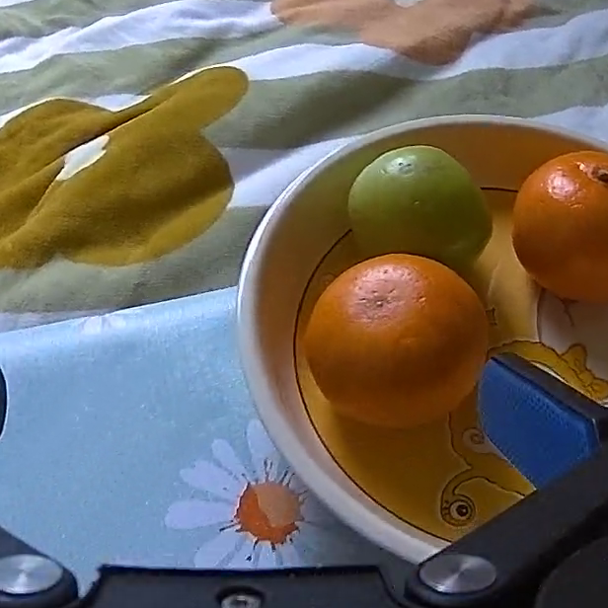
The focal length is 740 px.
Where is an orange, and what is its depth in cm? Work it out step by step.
Position in the image: (398, 333)
Edges: (331, 404), (462, 279)
Size in pixels = sqrt((462 - 331)**2 + (404 - 279)**2) = 181 px
Actual size ~ 5.7 cm
Depth = focal length * actual size / size in pixels = 740 * 5.7 / 181 = 23.3 cm
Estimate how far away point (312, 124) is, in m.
0.63
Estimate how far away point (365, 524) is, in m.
0.19
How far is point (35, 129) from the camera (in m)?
0.66
